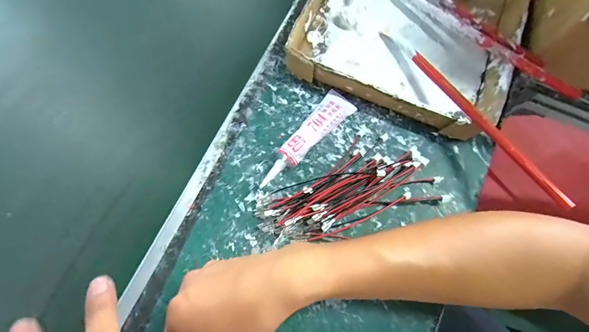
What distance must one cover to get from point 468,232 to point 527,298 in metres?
0.070

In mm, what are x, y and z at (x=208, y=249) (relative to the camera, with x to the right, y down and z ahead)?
(-88, 84, 303)

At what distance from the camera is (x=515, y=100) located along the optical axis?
0.419m

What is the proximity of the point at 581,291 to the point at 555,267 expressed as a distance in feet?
0.104

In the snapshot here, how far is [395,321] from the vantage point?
289 mm

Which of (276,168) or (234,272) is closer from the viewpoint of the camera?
(234,272)

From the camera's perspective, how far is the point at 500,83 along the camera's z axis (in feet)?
1.079

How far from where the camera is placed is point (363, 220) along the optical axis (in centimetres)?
31.1

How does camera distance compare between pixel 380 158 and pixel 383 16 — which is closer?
pixel 380 158

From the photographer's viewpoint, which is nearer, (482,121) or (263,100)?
(482,121)

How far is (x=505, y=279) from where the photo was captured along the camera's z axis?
0.742 ft

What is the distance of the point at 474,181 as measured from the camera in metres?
0.325

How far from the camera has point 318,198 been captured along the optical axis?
310 mm

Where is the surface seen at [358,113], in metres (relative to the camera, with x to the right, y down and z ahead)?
(0.073, -0.060, 0.344)

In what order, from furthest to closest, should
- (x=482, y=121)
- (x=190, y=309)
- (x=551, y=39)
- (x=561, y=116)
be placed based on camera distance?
1. (x=561, y=116)
2. (x=551, y=39)
3. (x=482, y=121)
4. (x=190, y=309)

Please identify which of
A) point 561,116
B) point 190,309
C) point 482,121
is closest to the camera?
point 190,309

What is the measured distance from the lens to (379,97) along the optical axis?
1.068ft

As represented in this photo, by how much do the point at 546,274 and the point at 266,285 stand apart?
0.667 feet

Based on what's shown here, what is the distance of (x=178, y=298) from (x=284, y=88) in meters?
0.241

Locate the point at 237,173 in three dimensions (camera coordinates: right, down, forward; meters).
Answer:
(-0.062, 0.008, 0.324)

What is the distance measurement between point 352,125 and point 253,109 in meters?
0.115

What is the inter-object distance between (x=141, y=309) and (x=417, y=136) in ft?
1.110

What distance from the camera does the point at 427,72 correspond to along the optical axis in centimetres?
33.6
